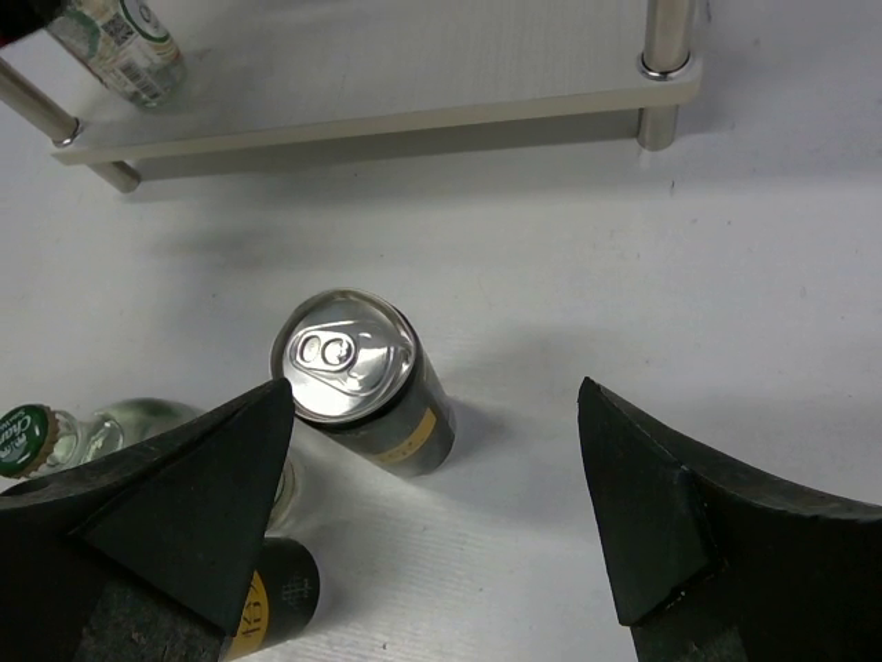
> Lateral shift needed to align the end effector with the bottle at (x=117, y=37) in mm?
Left: 231 millimetres.
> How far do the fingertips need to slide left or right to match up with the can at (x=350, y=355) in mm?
Left: 33 millimetres.
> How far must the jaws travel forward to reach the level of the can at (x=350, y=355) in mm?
39 millimetres.
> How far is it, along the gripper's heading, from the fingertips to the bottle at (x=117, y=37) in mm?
311 millimetres.
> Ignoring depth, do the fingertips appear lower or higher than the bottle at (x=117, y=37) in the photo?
Lower.
